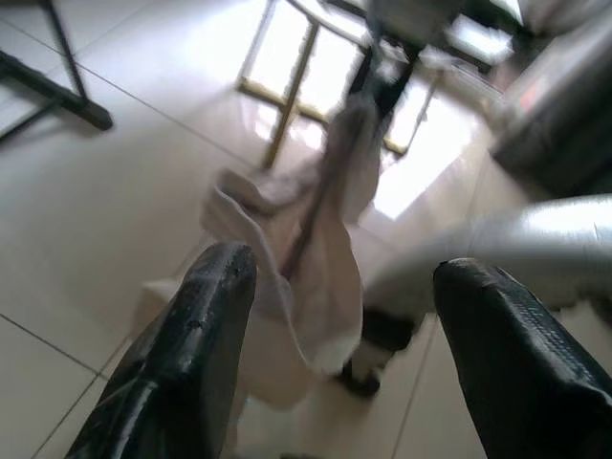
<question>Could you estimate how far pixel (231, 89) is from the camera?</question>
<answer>About 104.2 centimeters</answer>
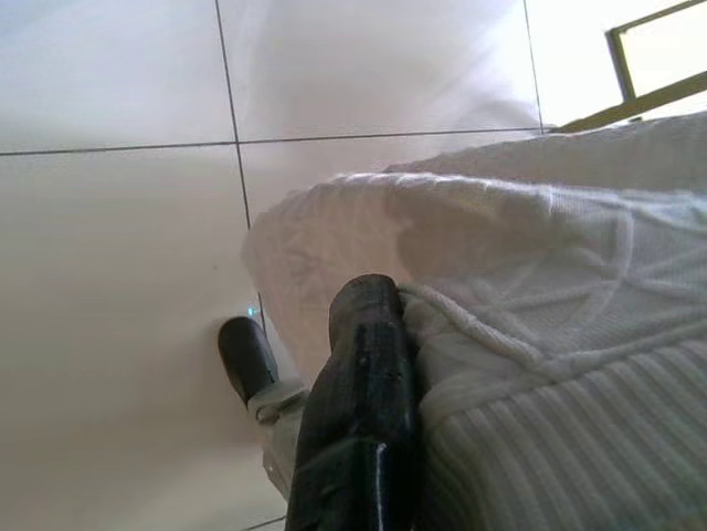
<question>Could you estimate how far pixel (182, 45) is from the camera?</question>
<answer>About 60.9 centimeters</answer>
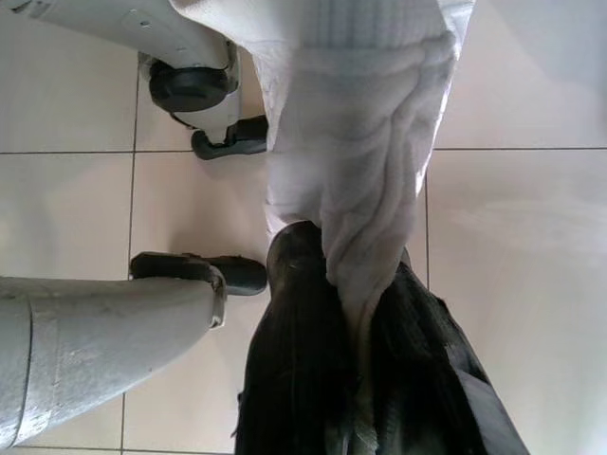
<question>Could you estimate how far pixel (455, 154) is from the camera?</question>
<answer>About 69.7 centimeters</answer>
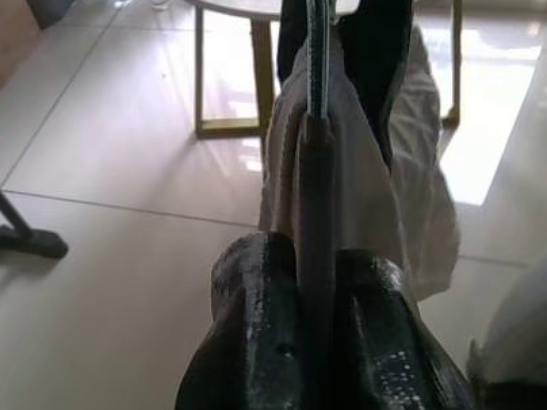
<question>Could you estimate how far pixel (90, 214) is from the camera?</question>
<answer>About 99.0 centimeters</answer>
